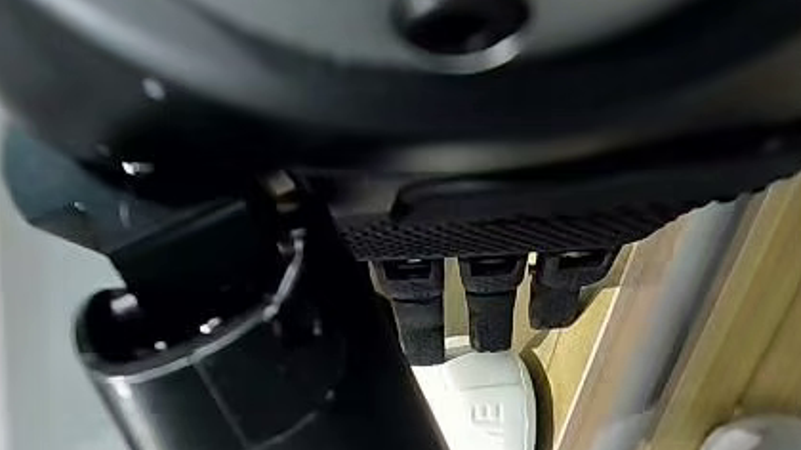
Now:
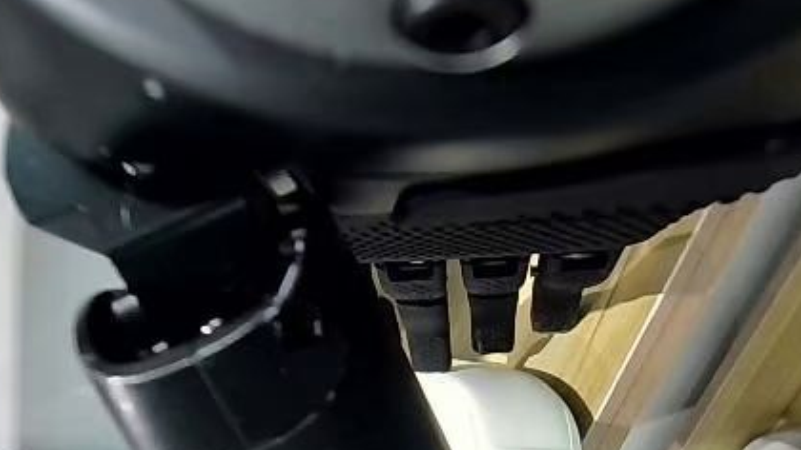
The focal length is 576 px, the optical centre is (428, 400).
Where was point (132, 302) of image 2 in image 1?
on the gripper
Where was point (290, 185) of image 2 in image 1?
on the gripper
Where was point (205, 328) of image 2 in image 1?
on the gripper
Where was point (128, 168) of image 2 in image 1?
on the gripper
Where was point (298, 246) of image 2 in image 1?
on the gripper
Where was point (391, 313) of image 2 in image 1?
on the gripper
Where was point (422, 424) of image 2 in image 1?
on the gripper
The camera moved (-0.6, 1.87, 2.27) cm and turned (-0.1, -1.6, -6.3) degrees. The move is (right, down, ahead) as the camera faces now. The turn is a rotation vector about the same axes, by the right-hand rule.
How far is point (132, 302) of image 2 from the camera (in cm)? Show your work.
Same point in image 1: it moves with the camera, so can't triangulate
Depth ≈ 5.8 cm
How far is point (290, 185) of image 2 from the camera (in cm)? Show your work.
Same point in image 1: it moves with the camera, so can't triangulate
Depth ≈ 5.5 cm
